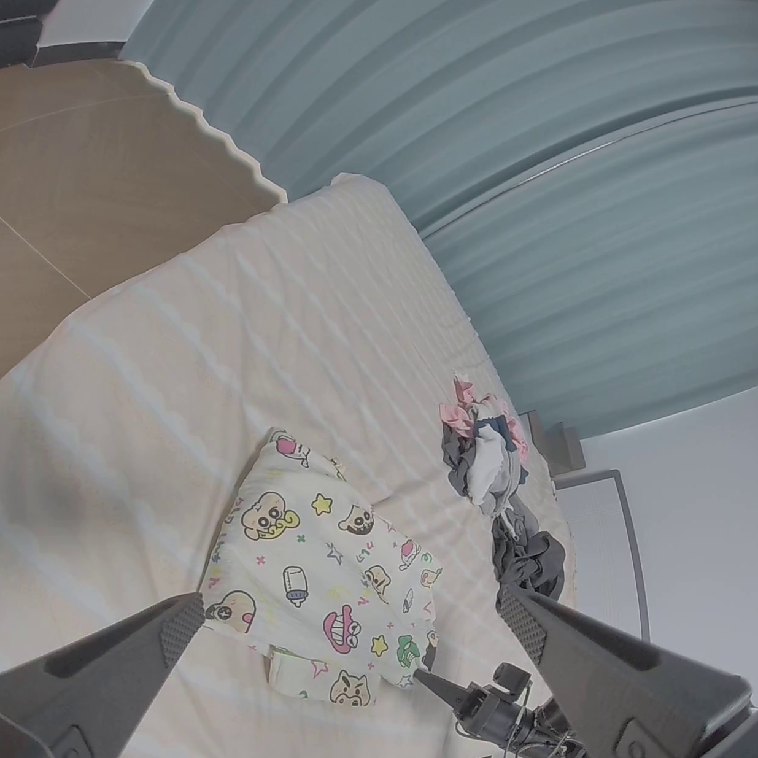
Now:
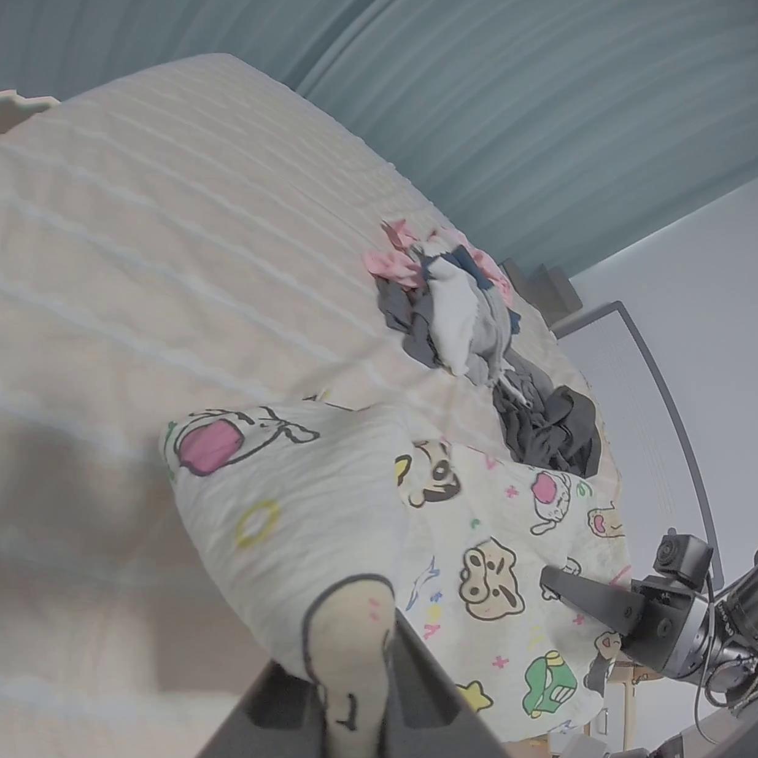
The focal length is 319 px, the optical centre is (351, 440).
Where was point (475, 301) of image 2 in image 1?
[501, 459]
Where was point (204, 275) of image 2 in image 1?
[368, 406]
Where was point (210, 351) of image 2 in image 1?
[367, 456]
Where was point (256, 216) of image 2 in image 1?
[393, 367]
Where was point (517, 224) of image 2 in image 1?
[549, 386]
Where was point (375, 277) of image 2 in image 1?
[444, 424]
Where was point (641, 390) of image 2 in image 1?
[615, 550]
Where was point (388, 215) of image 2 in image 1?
[459, 372]
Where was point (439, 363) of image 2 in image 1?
[466, 493]
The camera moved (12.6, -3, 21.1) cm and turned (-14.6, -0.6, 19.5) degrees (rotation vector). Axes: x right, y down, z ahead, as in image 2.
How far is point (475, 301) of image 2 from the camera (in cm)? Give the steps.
Same point in image 1: (501, 459)
Lens distortion: too large to triangulate
Depth by eye ≈ 45.2 cm
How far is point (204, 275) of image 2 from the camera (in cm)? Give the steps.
Same point in image 1: (368, 406)
Lens distortion: too large to triangulate
Depth by eye ≈ 25.6 cm
